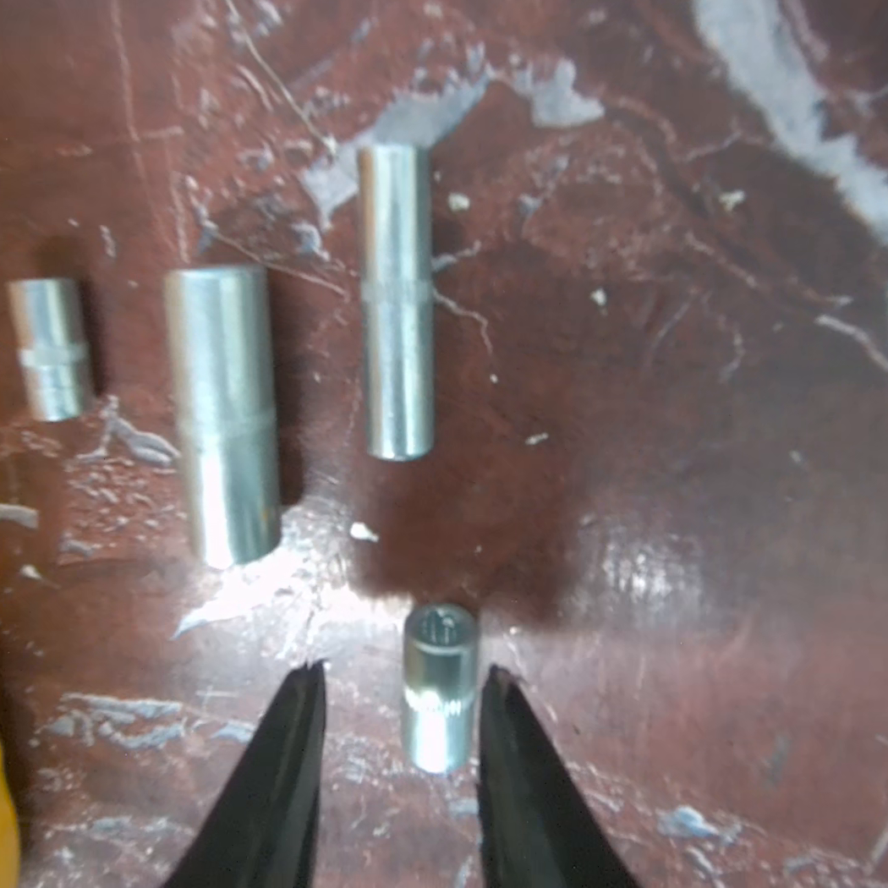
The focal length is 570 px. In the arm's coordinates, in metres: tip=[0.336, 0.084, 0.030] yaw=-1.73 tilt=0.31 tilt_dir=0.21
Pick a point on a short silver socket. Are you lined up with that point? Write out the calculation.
Short silver socket: pixel (441, 690)
Spot straight below the gripper: (405, 661)
Offset right in the picture ~ 0.007 m
Offset up in the picture ~ -0.004 m
Picture right, in the arm's axes = (cos(yaw), sin(yaw)) = (cos(-1.73), sin(-1.73)) = (-0.159, -0.987)
Picture up, in the arm's axes = (-sin(yaw), cos(yaw)) = (0.987, -0.159)
Move = offset right * picture right + offset up * picture up = 0.007 * (-0.159, -0.987) + (-0.004) * (0.987, -0.159) = (-0.005, -0.006) m
Goal = tip + move = (0.336, 0.084) + (-0.005, -0.006) = (0.331, 0.078) m
Length of the move = sqrt((-0.005)**2 + (-0.006)**2) = 0.008 m
Lined up (within 0.02 m)? 0.008 < 0.02, so yes
